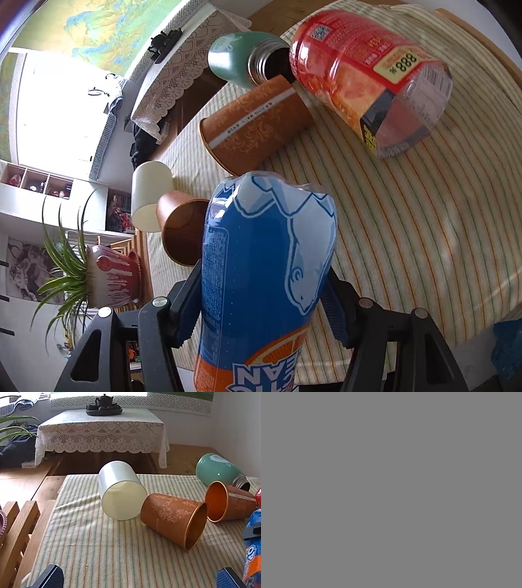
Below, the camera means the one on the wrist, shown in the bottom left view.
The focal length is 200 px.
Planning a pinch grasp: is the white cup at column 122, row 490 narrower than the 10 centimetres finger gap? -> Yes
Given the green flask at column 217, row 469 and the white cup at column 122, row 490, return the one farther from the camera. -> The green flask
